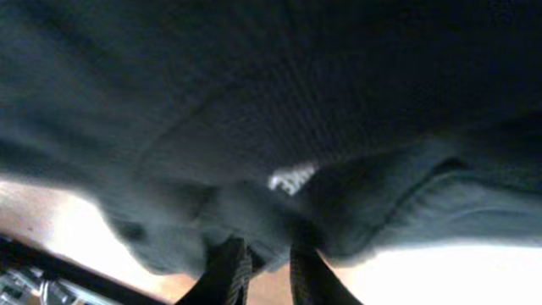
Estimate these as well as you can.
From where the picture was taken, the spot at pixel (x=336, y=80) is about 0.089 meters away.
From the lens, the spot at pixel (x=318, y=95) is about 0.094 meters away.
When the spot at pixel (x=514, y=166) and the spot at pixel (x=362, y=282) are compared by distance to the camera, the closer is the spot at pixel (x=514, y=166).
